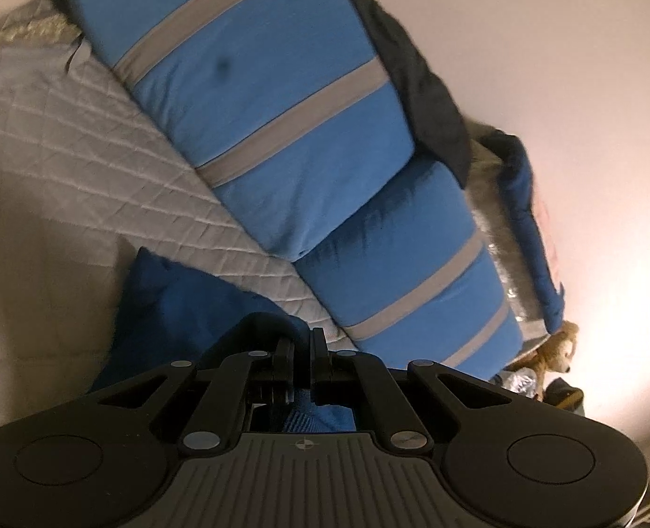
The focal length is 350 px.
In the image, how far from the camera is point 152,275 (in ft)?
0.99

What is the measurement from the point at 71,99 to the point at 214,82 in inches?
7.11

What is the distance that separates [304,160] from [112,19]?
1.067 ft

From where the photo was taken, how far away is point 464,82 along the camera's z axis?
0.70m

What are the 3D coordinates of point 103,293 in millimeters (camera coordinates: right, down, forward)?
(-195, 27, 264)

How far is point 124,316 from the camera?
0.27 meters

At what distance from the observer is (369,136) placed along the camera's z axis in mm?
482

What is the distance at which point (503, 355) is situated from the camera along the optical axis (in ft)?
2.45

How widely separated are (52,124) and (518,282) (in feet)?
3.09

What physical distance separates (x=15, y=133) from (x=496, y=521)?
0.40m

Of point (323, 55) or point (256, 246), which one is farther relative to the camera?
point (256, 246)

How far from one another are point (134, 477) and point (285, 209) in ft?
1.52

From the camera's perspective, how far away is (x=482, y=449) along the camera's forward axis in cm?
5.6

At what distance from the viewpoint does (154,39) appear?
32.1 centimetres

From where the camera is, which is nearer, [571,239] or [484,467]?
[484,467]

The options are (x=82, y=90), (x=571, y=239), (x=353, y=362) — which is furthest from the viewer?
(x=571, y=239)

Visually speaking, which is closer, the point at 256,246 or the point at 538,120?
the point at 256,246

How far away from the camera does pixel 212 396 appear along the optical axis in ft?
0.24

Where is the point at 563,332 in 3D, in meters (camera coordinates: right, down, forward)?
(0.805, 0.233, 0.961)

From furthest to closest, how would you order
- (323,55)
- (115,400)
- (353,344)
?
(353,344) → (323,55) → (115,400)

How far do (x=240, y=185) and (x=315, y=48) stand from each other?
21.4cm

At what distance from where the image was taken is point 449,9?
0.61 metres

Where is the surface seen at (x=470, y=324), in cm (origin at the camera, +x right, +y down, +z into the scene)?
(30.0, 12.5, 66.9)
